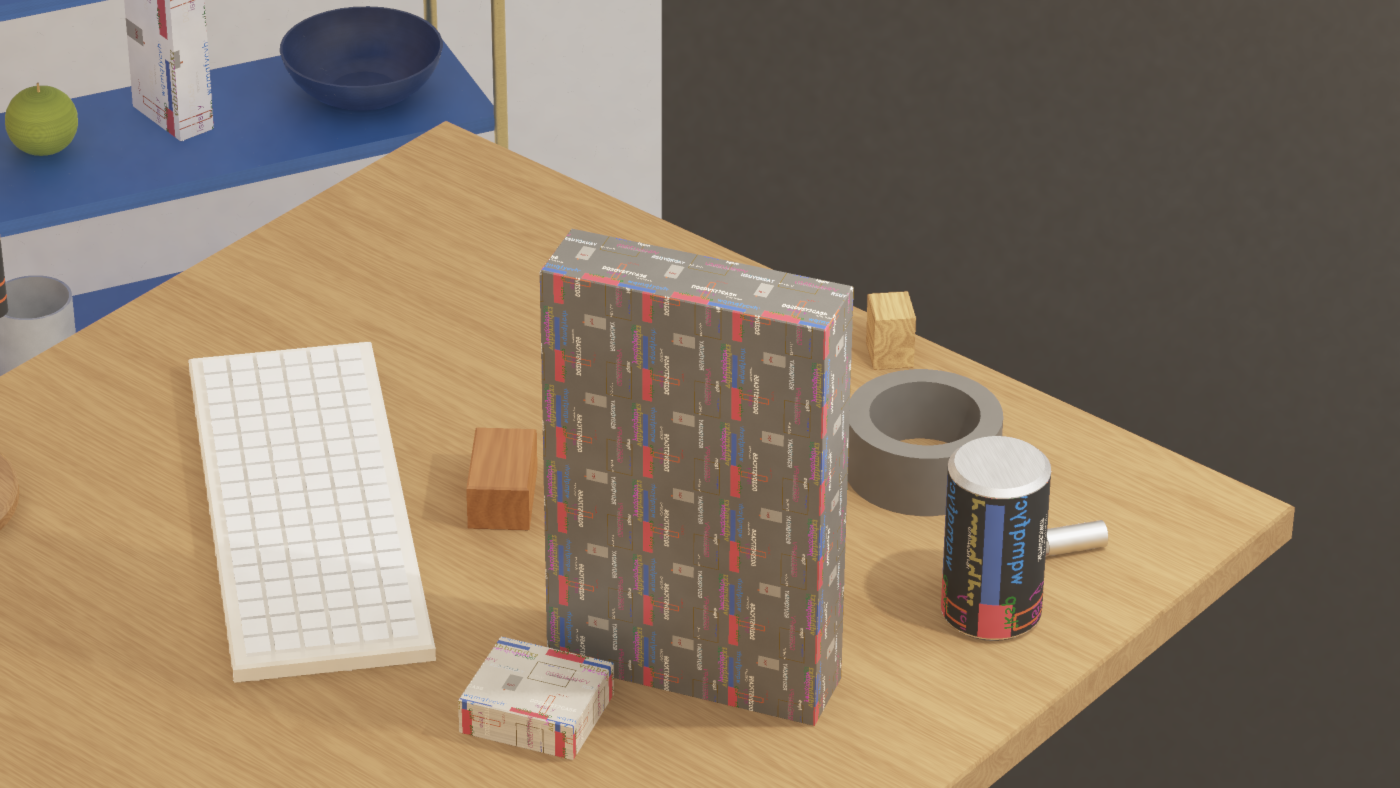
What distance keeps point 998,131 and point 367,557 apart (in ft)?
2.426

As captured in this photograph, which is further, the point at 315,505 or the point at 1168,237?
the point at 1168,237

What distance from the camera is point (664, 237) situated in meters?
3.093

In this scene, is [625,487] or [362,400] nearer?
[625,487]

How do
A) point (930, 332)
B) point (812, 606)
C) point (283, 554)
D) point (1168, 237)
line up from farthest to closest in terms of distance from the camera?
point (930, 332) → point (1168, 237) → point (283, 554) → point (812, 606)

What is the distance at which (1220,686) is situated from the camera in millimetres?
3341

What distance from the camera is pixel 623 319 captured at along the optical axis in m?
2.498

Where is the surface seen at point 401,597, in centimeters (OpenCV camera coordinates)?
(-19.4, 13.3, 270.0)

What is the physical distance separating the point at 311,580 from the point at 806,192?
82.2 centimetres

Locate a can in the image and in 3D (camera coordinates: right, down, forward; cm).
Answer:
[995,538], at (18.8, 9.2, 264.1)

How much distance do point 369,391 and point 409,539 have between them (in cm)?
17.7

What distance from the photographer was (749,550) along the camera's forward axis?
256.1cm

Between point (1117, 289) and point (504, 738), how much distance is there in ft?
2.692

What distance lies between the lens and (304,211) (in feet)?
10.237

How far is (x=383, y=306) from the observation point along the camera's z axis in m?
3.014

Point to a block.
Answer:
[502,479]

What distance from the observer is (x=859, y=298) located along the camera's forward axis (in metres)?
3.419

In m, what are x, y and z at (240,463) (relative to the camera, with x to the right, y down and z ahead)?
(-0.313, 0.047, 2.823)

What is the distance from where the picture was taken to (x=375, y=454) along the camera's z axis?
2832 millimetres
